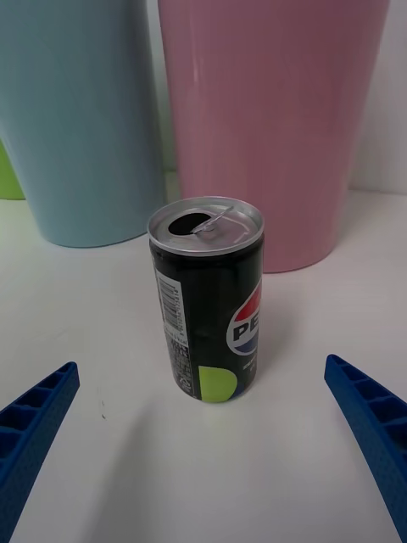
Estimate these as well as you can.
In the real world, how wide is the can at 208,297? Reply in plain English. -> Just about 0.048 m.
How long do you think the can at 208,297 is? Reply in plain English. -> Around 0.113 m long.
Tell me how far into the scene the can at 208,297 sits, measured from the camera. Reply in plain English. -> Maybe 0.141 m.
